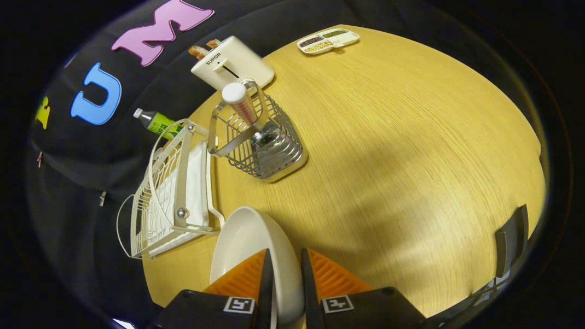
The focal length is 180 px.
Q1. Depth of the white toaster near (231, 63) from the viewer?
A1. Approx. 27.8 cm

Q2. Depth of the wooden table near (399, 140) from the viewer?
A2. Approx. 16.4 cm

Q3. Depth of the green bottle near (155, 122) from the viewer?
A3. Approx. 36.8 cm

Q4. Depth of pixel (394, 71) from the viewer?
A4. Approx. 20.8 cm

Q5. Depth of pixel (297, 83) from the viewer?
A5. Approx. 30.5 cm

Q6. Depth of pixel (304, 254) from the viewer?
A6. Approx. 11.7 cm

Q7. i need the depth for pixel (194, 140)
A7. Approx. 43.3 cm

